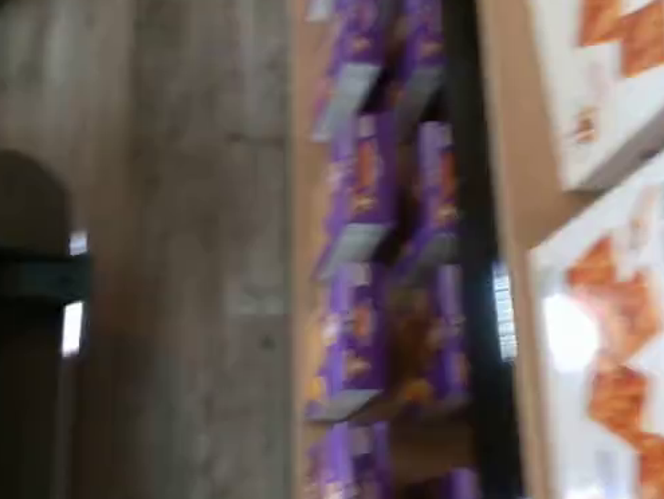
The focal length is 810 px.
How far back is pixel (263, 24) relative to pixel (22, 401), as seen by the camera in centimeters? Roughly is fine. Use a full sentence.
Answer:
The distance from the camera to pixel (263, 24) exceeds that to pixel (22, 401) by 58 cm.
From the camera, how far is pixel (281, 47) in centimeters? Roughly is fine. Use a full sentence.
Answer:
From the viewpoint of this photo, pixel (281, 47) is 126 cm away.
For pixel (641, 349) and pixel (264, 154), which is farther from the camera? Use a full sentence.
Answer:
Depth comparison of pixel (641, 349) and pixel (264, 154): the farther is pixel (264, 154).
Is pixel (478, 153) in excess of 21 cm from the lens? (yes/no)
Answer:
Yes
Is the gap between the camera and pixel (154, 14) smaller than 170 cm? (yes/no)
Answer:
Yes
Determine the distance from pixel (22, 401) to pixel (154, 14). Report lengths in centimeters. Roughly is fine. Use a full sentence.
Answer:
The vector from pixel (22, 401) to pixel (154, 14) has a length of 74 cm.
